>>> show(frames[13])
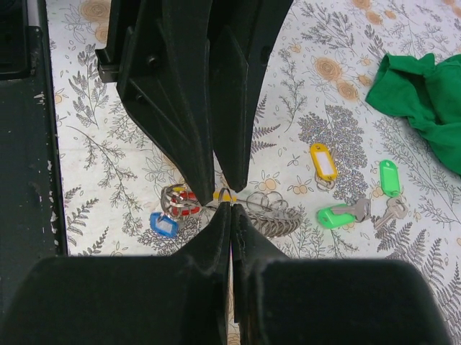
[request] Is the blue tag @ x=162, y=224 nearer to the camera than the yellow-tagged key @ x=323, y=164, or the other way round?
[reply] The blue tag
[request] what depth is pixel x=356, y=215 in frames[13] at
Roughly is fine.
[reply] 295 millimeters
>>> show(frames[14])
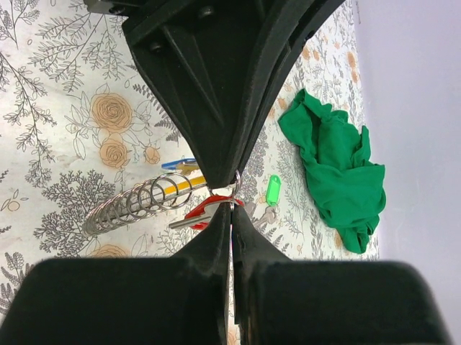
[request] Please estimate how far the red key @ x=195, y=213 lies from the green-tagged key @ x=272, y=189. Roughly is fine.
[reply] 261 millimeters
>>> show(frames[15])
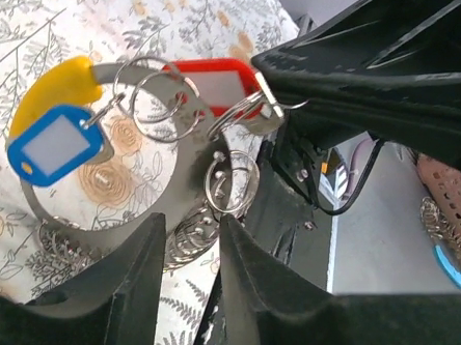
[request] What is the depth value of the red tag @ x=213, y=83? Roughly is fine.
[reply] 138 millimeters
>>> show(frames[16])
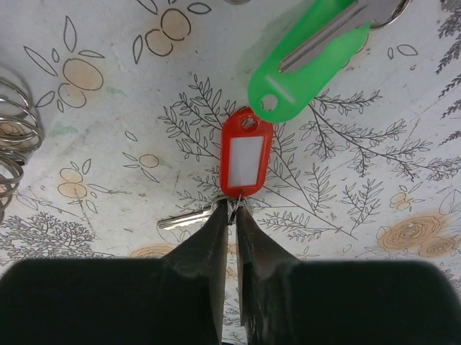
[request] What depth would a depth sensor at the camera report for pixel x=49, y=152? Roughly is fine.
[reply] 115 millimeters
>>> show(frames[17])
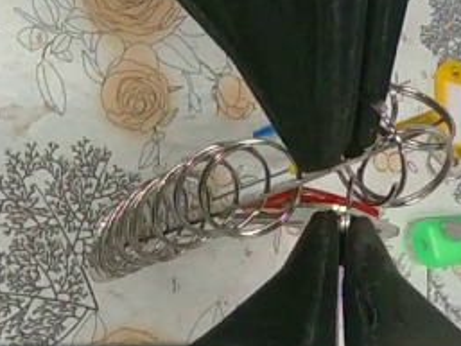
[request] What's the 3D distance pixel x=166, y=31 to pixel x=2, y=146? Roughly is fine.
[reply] 74 millimeters
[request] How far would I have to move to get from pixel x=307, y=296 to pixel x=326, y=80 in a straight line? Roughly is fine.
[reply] 42 millimeters
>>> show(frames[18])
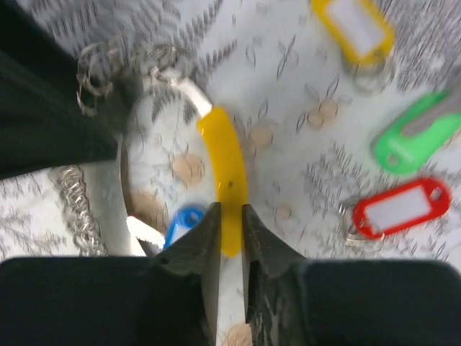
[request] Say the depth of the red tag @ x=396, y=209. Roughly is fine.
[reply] 142 millimeters
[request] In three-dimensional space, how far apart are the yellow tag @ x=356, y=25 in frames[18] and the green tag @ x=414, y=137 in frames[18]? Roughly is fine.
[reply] 60 millimeters
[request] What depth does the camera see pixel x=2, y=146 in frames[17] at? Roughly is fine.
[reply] 256 millimeters
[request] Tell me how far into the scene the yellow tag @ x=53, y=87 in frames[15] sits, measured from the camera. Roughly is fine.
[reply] 149 millimeters
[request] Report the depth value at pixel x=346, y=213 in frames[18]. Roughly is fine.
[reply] 149 millimeters
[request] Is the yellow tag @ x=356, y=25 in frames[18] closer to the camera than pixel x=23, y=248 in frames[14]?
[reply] Yes
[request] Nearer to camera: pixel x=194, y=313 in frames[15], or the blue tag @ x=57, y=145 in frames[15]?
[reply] The blue tag @ x=57, y=145 in frames[15]
